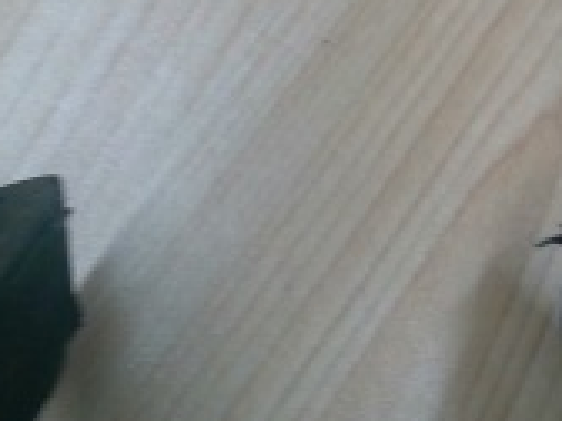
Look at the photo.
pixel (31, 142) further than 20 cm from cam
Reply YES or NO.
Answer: NO
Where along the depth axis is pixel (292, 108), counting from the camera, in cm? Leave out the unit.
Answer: 12.2
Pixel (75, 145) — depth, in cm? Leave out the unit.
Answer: 11.7
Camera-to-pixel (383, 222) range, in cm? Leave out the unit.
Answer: 11.5
